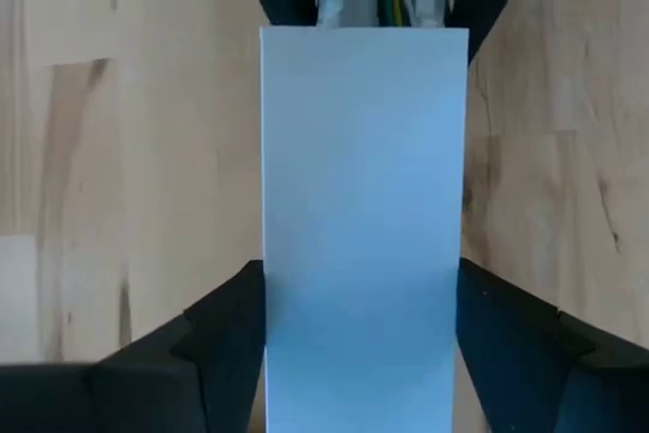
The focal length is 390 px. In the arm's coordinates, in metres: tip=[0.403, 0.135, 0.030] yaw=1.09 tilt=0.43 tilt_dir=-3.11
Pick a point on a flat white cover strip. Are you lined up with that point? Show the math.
Flat white cover strip: at (362, 217)
Going straight down, the gripper lands at: (363, 282)
Offset right in the picture ≈ 0.002 m
Offset up in the picture ≈ 0.018 m
Picture right, in the arm's axes = (cos(yaw), sin(yaw)) = (cos(1.09), sin(1.09)) = (0.462, 0.887)
Picture up, in the arm's axes = (-sin(yaw), cos(yaw)) = (-0.887, 0.462)
Move = offset right × picture right + offset up × picture up = 0.002 × (0.462, 0.887) + 0.018 × (-0.887, 0.462) = (-0.015, 0.010) m
Goal = tip + move = (0.403, 0.135) + (-0.015, 0.010) = (0.388, 0.145) m
Length of the move = √((-0.015)² + 0.010²) = 0.018 m
Lined up (within 0.02 m)? 0.018 < 0.02, so yes
